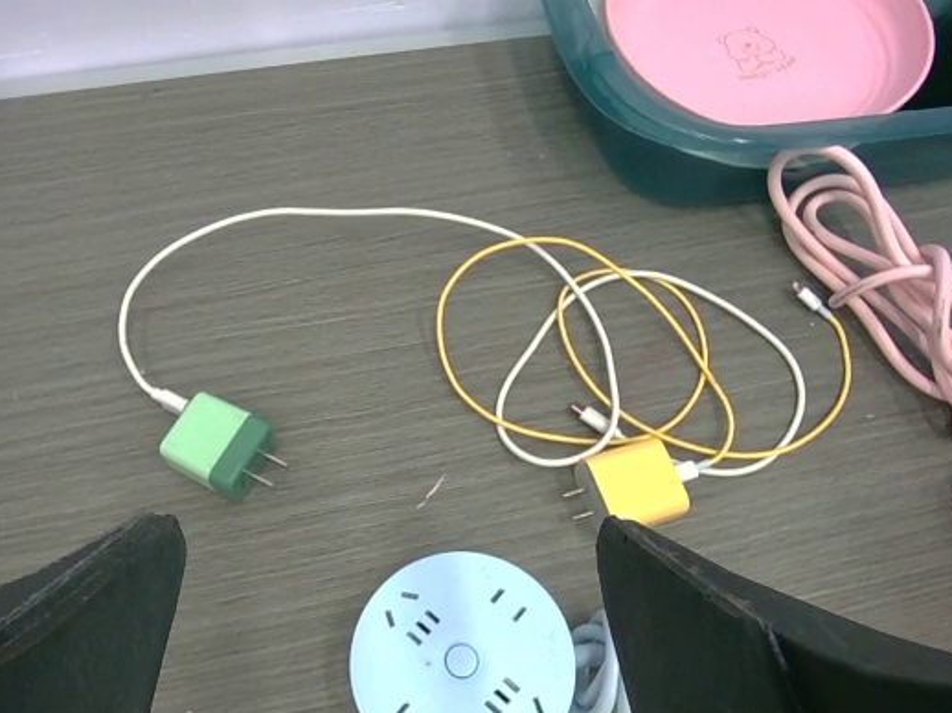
In a horizontally flipped copy of this image, which side of the round blue socket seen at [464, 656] would the green plug seen at [217, 445] be on, left or right?
right

A crop window starts centred on the image; to move it farther from the green plug seen at [217, 445], should it slide right or left?
right

If the image were rotated 180 degrees, which side of the yellow plug seen at [631, 482] would the round blue socket be on, right or left?
right

If you slide a card upward over the picture from the bottom, which of the green plug seen at [217, 445] or the round blue socket disappears later?
the green plug

